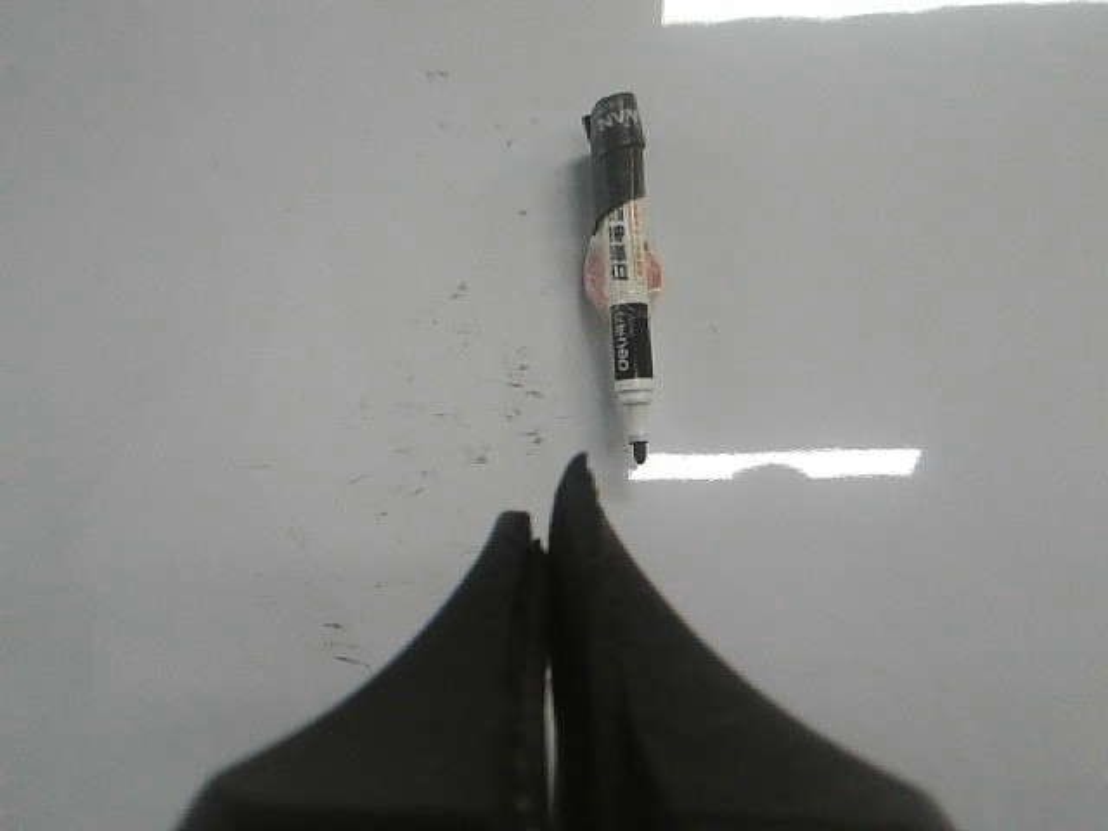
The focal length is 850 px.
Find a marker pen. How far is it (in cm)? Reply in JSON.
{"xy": [622, 267], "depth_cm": 31.1}
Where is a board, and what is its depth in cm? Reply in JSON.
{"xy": [210, 260], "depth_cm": 34.1}
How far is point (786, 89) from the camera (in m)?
0.347
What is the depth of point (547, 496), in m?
0.324
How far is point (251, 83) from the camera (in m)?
0.353
